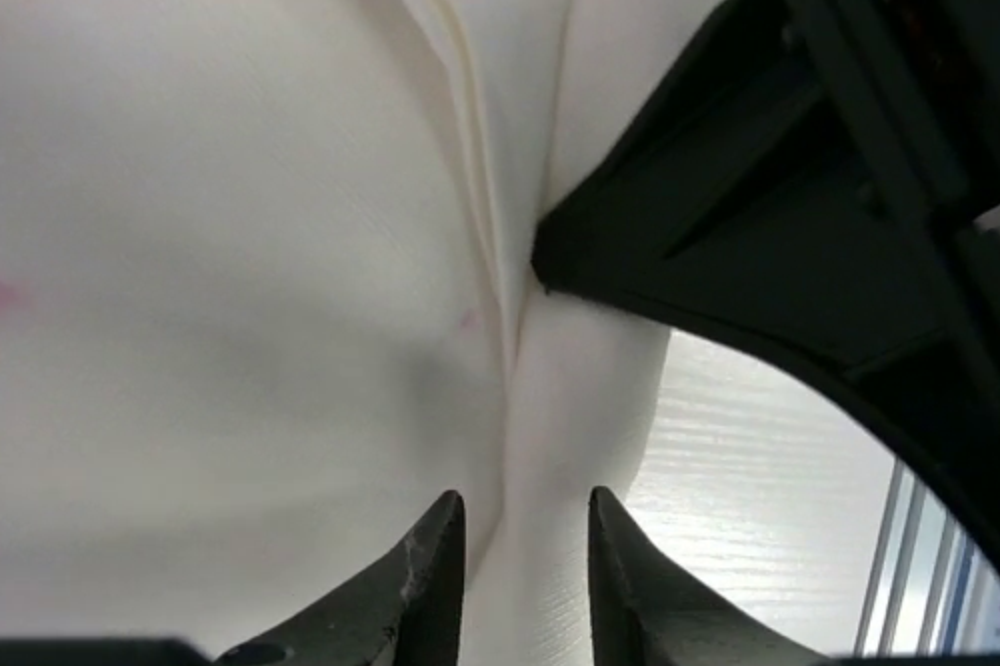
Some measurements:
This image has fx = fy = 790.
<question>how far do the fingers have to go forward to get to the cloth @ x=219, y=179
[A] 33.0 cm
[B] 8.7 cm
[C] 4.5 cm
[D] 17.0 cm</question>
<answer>[C] 4.5 cm</answer>
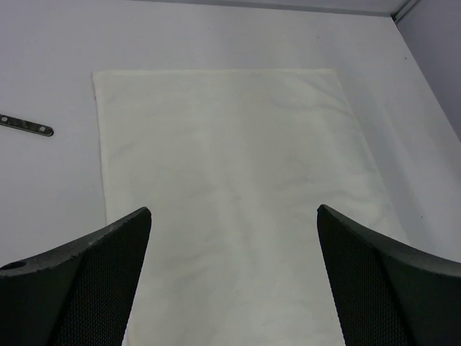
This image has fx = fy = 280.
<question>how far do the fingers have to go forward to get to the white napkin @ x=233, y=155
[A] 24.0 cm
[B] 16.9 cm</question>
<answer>[A] 24.0 cm</answer>
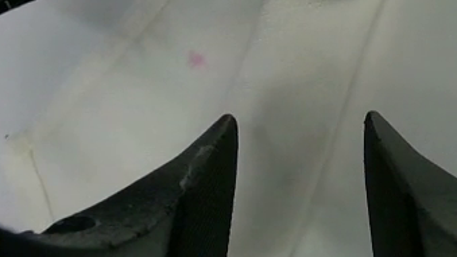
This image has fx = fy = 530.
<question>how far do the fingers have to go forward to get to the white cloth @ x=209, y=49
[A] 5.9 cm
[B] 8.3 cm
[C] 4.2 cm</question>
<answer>[A] 5.9 cm</answer>
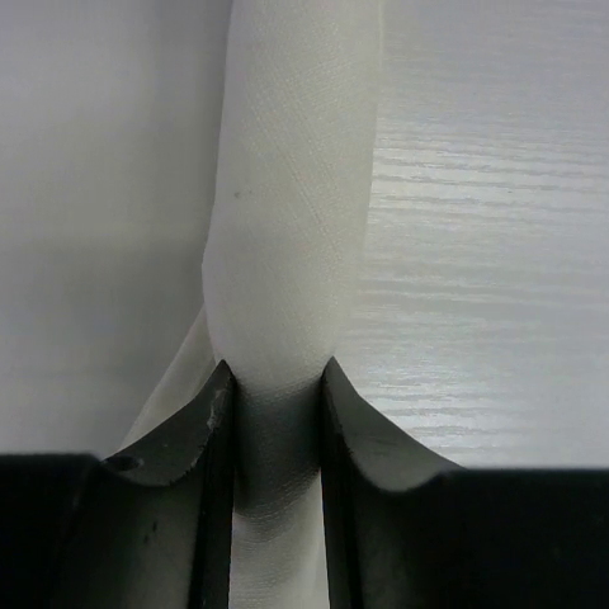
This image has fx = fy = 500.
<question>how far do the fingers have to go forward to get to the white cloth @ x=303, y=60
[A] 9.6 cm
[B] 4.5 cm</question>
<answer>[B] 4.5 cm</answer>
